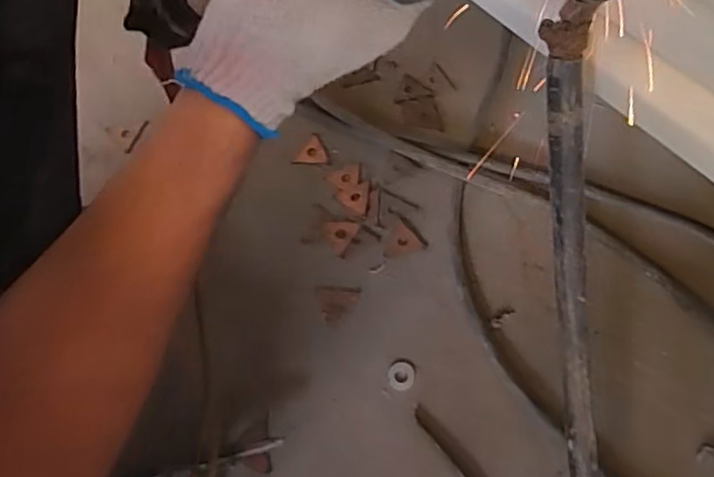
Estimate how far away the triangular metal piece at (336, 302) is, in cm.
58.5
